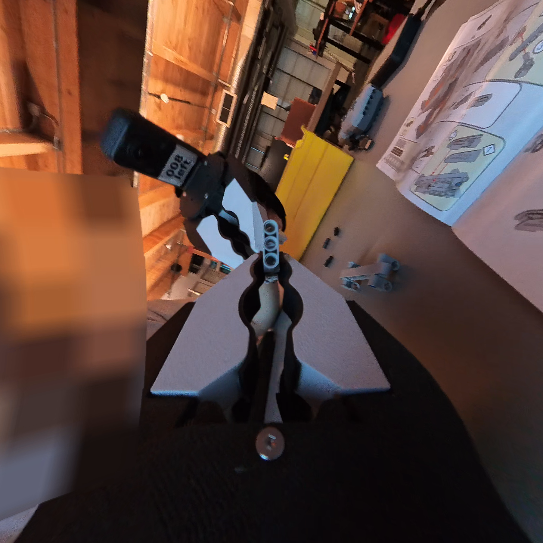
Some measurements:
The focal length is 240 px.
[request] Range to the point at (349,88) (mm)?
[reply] 1443 millimetres
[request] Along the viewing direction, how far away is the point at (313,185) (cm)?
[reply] 43.8 centimetres
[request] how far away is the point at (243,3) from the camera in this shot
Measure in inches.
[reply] 197.6 inches
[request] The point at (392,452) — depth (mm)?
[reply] 48 millimetres
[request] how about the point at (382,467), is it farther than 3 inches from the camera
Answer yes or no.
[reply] No
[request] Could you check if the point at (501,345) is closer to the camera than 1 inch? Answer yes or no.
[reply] No
